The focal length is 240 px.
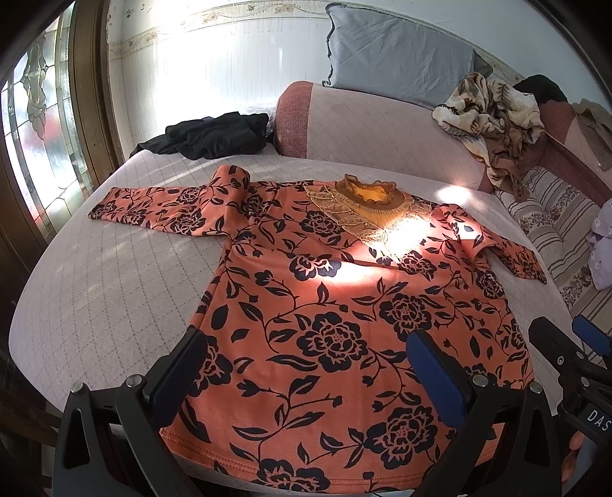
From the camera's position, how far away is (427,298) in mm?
304

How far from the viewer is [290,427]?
0.18 metres

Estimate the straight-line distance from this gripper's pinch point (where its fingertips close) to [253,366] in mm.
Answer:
129

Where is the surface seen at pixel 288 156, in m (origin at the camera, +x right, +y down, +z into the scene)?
(-0.052, -0.324, 0.665)

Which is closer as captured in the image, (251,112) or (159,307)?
(159,307)

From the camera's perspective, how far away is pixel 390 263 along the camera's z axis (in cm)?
35.1

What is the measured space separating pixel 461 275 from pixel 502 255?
178 millimetres

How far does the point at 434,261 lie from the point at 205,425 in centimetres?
40.9

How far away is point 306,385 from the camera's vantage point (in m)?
0.21

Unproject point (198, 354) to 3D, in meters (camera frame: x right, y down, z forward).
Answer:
(-0.050, 0.043, 0.095)

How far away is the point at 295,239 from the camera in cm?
36.8

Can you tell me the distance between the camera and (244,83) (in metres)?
0.73

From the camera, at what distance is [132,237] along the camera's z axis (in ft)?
1.14

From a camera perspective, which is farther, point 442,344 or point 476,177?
point 476,177

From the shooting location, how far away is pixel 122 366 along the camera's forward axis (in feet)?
0.64

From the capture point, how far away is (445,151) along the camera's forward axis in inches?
23.70

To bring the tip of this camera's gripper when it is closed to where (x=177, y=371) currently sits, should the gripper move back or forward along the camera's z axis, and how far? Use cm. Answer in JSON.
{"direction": "back", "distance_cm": 5.5}

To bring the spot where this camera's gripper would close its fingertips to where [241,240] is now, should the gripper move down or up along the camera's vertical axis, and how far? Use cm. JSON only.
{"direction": "up", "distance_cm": 6.7}

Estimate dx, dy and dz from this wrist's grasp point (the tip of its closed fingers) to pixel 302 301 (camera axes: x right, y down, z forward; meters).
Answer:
(-0.003, 0.014, 0.154)

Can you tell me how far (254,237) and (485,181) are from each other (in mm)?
827

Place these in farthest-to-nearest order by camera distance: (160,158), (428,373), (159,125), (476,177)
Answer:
(159,125), (476,177), (160,158), (428,373)

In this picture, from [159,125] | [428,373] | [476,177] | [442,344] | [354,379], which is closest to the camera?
[428,373]

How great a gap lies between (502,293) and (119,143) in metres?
1.51

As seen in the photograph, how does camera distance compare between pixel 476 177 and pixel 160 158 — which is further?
pixel 476 177

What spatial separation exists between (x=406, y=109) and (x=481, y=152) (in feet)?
0.97

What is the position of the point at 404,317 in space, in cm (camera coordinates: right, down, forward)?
(12.6, 7.0, 27.4)

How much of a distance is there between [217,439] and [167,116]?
3.965 feet
